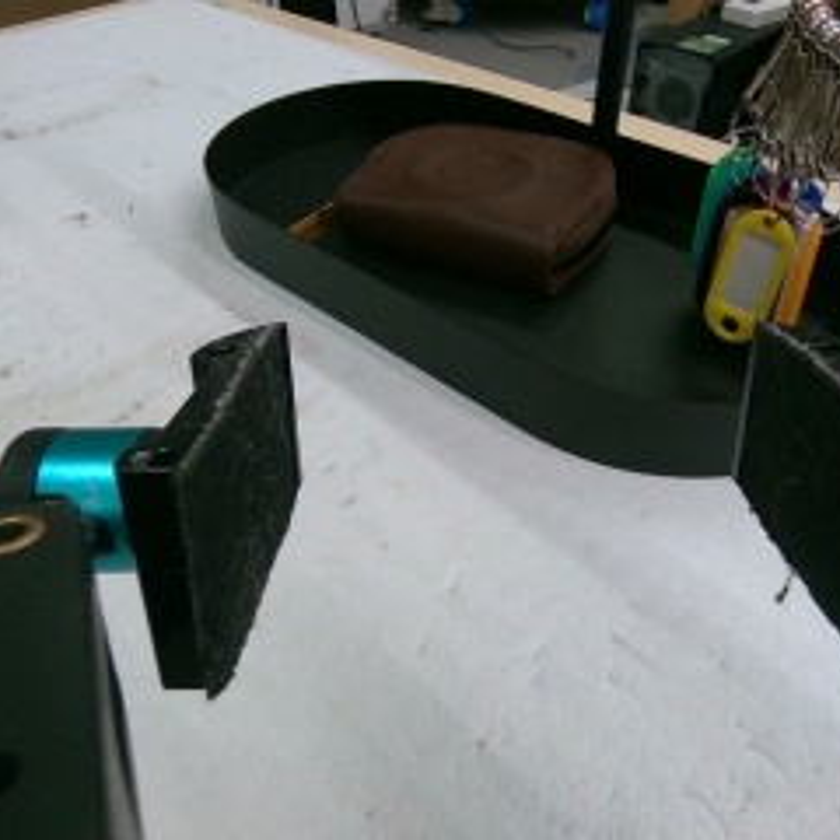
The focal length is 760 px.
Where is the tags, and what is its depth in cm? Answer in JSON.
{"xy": [750, 264], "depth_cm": 24.7}
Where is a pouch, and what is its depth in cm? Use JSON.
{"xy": [477, 194], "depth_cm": 30.4}
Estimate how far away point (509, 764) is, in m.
0.17
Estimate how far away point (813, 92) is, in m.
0.22
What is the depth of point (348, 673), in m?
0.18
